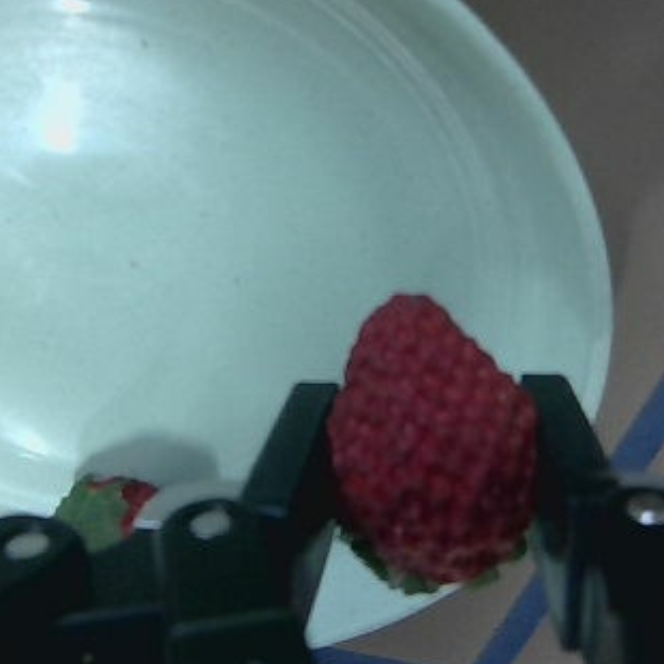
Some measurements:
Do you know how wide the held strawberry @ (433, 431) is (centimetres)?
around 2.7 centimetres
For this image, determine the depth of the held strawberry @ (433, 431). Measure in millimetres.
around 122 millimetres
